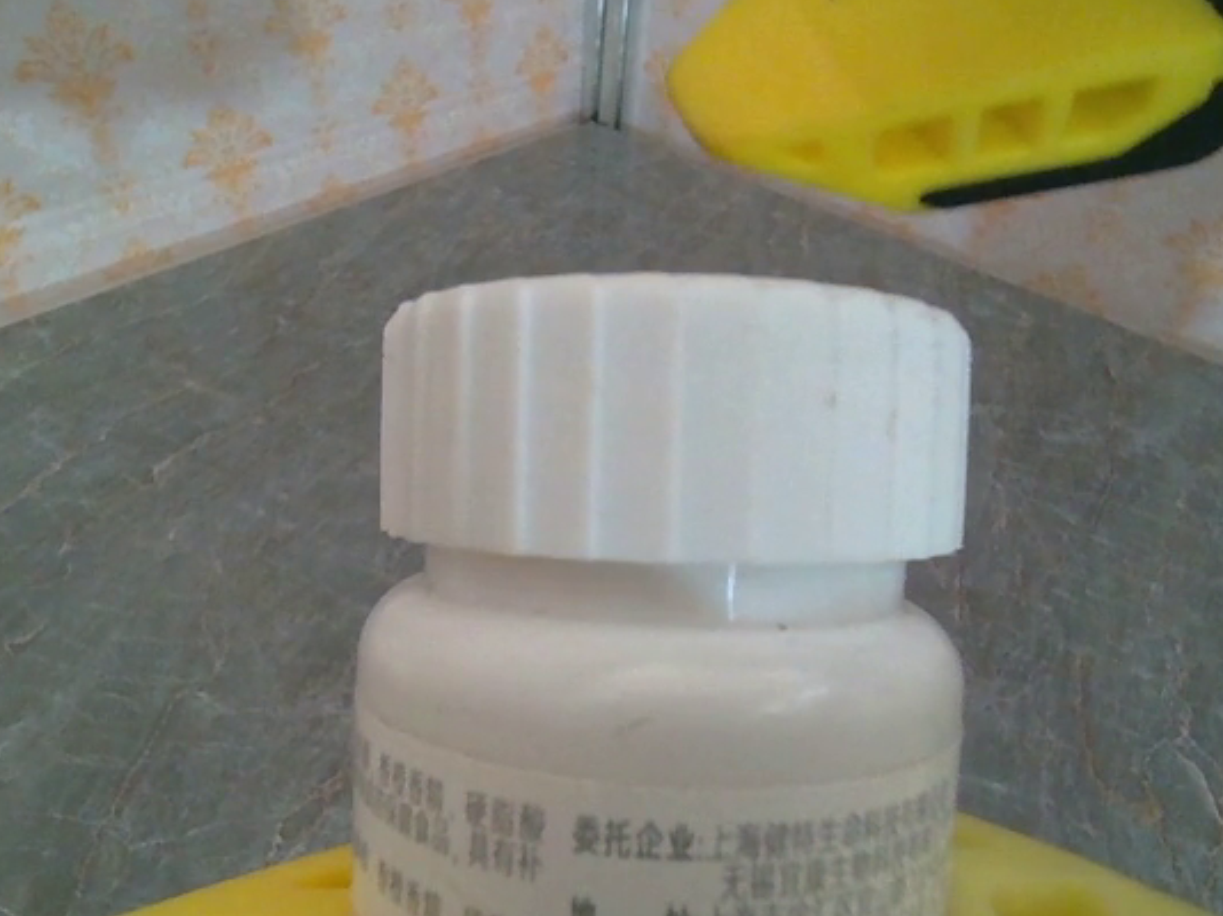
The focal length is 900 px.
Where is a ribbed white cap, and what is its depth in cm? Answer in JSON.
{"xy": [674, 443], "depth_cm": 5.4}
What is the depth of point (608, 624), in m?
0.057
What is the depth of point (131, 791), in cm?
27.6
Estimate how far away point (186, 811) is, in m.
0.272
